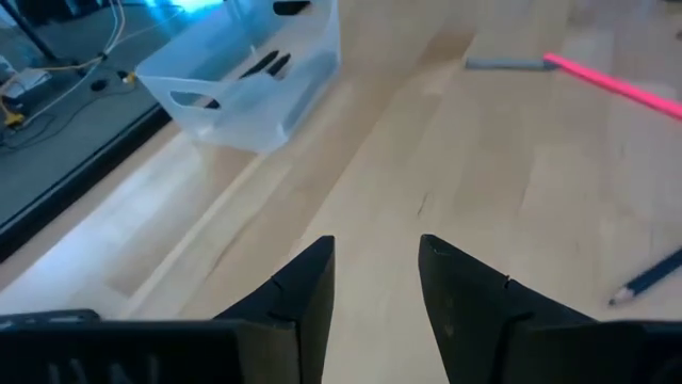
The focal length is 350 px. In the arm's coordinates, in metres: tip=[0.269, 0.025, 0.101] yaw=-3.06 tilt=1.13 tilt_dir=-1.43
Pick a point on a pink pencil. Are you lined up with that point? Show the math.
Pink pencil: at (666, 106)
Spot straight below the gripper: (387, 373)
Error right in the image ≈ 0.245 m
Error up in the image ≈ 0.189 m
Image right, in the arm's axes = (cos(yaw), sin(yaw)) = (cos(-3.06), sin(-3.06)) = (-0.997, -0.082)
Image up, in the arm's axes = (-sin(yaw), cos(yaw)) = (0.082, -0.997)
Move = error right · image right + error up · image up = 0.245 · (-0.997, -0.082) + 0.189 · (0.082, -0.997) = (-0.229, -0.209) m
New position = tip + move = (0.269, 0.025) + (-0.229, -0.209) = (0.040, -0.184) m
Length of the move = √((-0.229)² + (-0.209)²) = 0.310 m
Lined up (within 0.02 m)? 0.310 ≥ 0.02, so no
